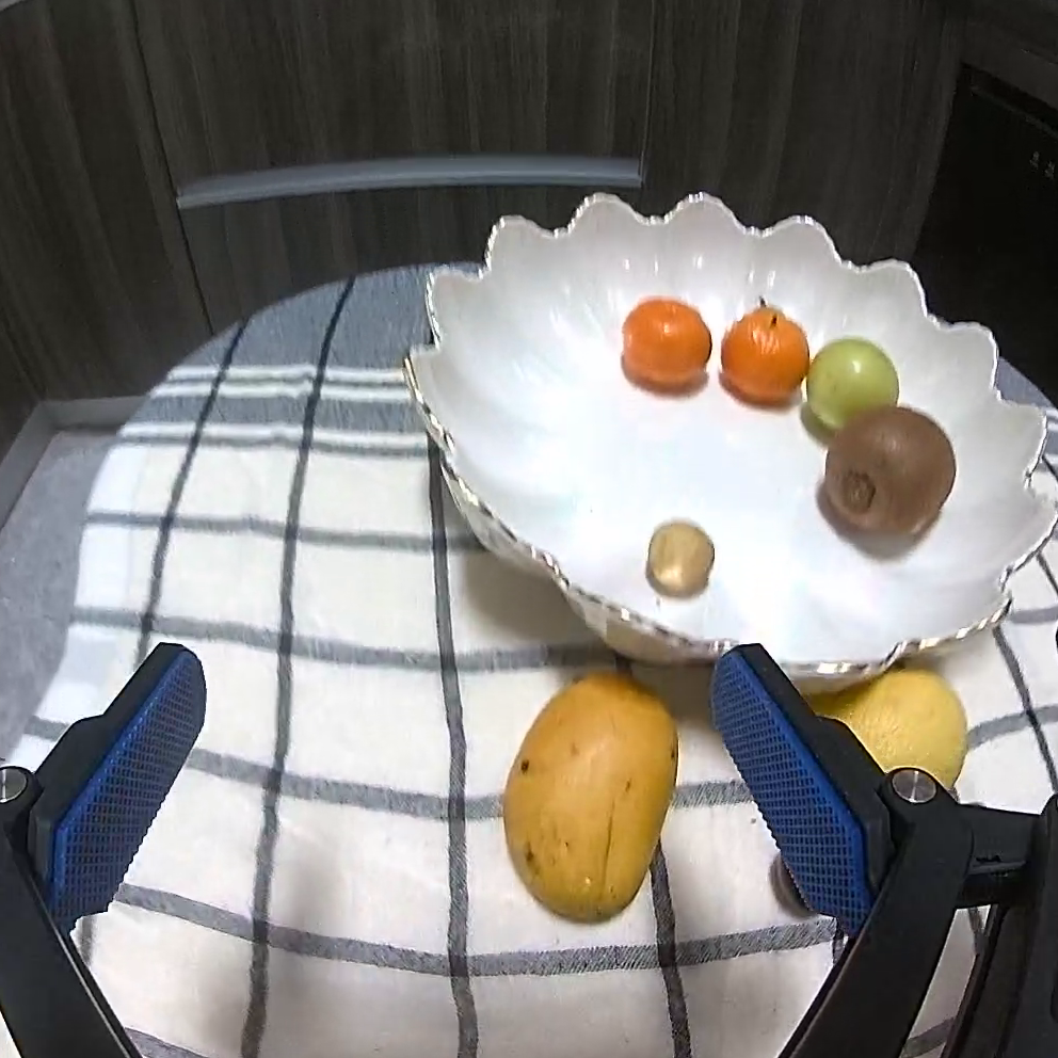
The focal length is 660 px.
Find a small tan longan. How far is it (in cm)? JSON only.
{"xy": [678, 559], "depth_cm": 22.2}
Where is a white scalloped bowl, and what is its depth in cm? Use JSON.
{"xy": [540, 423], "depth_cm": 29.5}
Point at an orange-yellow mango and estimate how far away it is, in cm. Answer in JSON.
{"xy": [591, 791], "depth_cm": 16.1}
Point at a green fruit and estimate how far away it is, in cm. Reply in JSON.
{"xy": [852, 379], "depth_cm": 25.8}
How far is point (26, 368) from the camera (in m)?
0.925
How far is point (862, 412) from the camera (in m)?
0.237
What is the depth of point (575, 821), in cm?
15.7
